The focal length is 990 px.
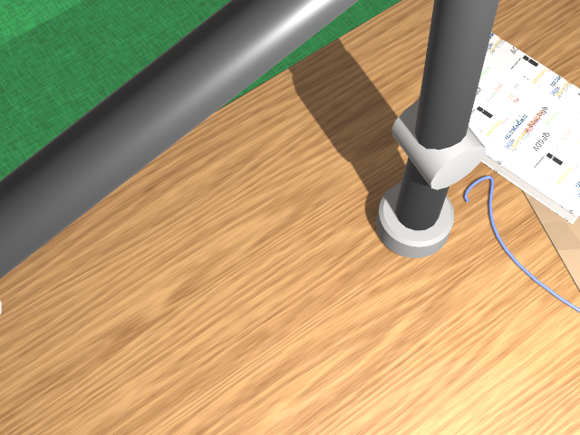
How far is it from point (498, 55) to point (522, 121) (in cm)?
8.9

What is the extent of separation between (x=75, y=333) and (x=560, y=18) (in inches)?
26.02

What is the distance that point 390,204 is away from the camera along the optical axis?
1005mm

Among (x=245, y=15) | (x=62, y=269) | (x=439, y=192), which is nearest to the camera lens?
(x=245, y=15)

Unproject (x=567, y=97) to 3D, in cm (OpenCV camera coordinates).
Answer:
(30.5, -13.2, 108.8)

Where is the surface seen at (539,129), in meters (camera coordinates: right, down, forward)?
(0.269, -0.095, 1.068)

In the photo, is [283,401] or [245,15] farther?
[283,401]

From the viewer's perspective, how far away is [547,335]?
3.220ft

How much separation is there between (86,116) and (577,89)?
687 millimetres

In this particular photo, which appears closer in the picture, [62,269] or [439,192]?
[439,192]

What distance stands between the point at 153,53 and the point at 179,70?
5.320 ft

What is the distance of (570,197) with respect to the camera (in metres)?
1.03

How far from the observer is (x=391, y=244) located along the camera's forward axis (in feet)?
3.29

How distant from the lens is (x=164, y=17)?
2182 millimetres

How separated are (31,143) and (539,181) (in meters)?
1.27

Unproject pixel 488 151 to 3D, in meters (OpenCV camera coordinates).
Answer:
(0.210, -0.070, 1.053)

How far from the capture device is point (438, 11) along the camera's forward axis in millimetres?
696

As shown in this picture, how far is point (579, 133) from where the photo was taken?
3.499ft

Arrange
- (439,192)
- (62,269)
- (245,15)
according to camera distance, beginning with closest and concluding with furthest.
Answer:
1. (245,15)
2. (439,192)
3. (62,269)

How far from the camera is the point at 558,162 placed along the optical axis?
104.9cm

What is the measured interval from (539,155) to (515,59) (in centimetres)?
12.5

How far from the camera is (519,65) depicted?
1.10m

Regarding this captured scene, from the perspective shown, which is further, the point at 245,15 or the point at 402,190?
the point at 402,190
